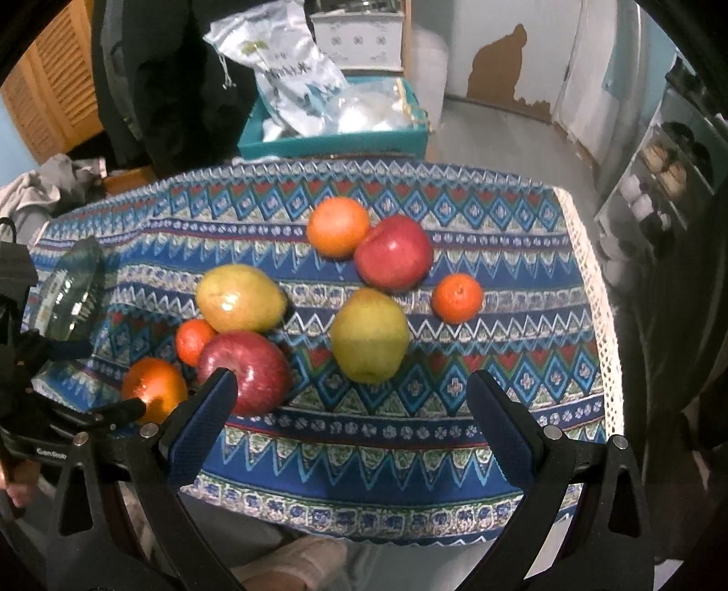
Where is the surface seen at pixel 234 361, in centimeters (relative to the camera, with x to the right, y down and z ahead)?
(-8.4, 4.8, 18.5)

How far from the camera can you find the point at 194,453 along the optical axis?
2.72 inches

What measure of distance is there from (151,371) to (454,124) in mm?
1379

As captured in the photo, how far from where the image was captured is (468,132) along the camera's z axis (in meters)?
1.030

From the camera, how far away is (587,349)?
0.694 ft

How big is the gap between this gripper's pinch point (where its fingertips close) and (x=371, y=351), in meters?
0.071

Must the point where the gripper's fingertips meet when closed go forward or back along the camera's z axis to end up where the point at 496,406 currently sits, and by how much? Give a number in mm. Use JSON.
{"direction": "back", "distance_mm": 48}

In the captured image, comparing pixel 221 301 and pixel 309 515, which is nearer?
pixel 309 515

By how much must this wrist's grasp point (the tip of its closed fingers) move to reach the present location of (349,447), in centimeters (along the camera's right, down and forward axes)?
(-0.3, 8.3, 6.7)

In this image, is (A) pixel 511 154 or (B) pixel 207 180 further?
(A) pixel 511 154

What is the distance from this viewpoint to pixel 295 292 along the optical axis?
0.928 ft

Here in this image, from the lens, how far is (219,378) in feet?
0.315

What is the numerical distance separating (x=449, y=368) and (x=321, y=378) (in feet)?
0.373

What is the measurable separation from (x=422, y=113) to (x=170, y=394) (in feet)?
1.865

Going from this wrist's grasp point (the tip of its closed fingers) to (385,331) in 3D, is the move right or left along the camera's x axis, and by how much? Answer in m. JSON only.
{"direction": "right", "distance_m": 0.023}

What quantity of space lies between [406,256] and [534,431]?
178 mm

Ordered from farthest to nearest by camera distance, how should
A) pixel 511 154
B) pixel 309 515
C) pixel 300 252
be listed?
pixel 511 154 > pixel 300 252 > pixel 309 515

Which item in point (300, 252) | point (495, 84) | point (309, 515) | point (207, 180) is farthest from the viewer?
point (495, 84)

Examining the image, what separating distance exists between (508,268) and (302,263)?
0.227m

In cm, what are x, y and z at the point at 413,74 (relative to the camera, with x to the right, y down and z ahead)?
(22.5, -80.1, 77.4)

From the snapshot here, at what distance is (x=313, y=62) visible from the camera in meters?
0.453

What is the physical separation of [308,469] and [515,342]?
0.714 feet

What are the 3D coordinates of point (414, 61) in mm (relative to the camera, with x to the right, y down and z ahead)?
(221, -829, 725)

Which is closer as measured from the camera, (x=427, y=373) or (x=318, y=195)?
(x=427, y=373)

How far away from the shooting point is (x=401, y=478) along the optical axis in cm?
18.0

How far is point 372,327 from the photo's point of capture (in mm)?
204

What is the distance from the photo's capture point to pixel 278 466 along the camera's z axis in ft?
0.603
